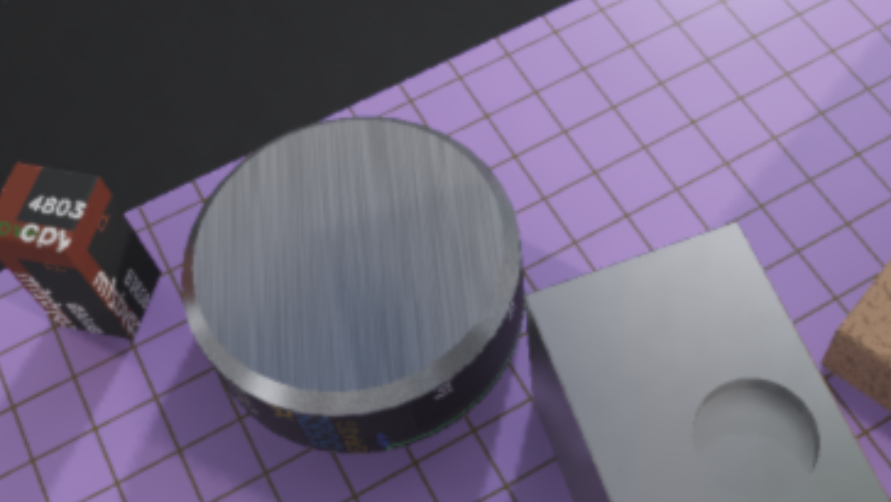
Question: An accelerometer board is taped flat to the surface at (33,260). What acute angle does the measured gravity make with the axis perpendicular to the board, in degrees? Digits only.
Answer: 90

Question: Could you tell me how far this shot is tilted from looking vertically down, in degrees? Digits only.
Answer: 30

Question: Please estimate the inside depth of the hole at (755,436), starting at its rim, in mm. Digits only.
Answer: 5

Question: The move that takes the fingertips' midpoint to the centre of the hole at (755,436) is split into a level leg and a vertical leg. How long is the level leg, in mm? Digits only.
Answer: 72

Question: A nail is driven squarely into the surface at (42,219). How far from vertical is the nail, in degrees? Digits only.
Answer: 0

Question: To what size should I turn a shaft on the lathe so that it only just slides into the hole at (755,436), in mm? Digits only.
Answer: 25

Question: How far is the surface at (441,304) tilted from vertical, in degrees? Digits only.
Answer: 90

